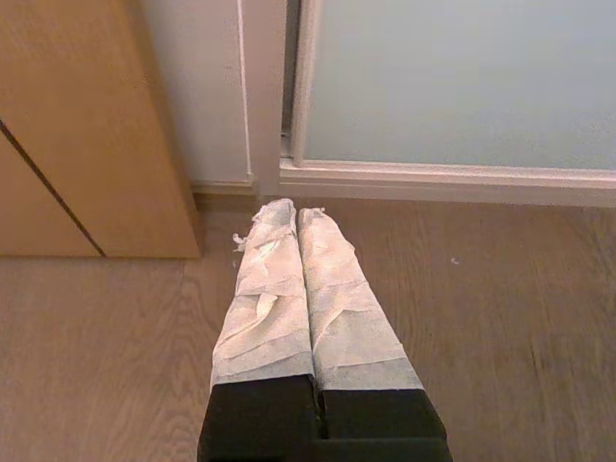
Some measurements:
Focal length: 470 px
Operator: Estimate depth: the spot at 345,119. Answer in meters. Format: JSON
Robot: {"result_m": 0.660}
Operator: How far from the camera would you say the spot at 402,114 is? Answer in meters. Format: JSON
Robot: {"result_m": 0.655}
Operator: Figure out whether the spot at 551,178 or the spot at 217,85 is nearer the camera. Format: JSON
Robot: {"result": "spot at 217,85"}
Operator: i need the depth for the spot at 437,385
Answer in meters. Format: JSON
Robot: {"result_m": 0.701}
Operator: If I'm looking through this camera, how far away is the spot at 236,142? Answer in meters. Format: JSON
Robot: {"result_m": 0.658}
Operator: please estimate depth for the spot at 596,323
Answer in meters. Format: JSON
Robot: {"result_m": 0.768}
